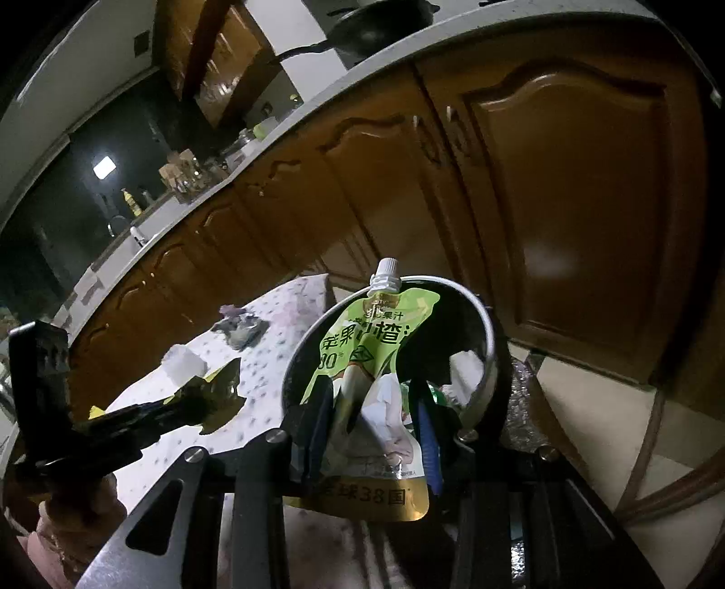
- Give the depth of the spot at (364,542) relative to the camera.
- Approximately 166 mm.
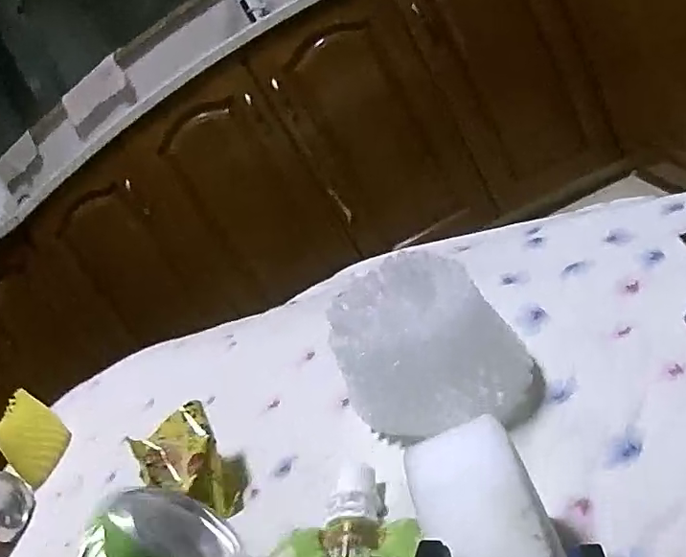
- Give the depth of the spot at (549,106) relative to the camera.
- Approximately 1343 mm.
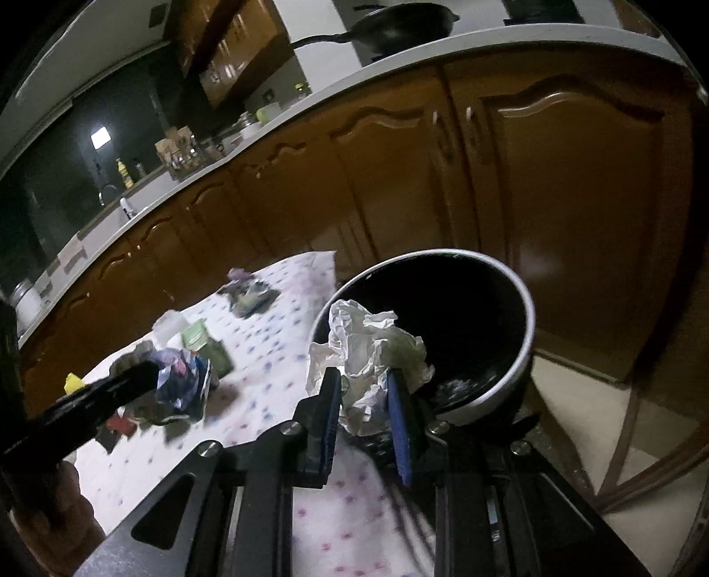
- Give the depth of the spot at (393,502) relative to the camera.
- Approximately 158 mm.
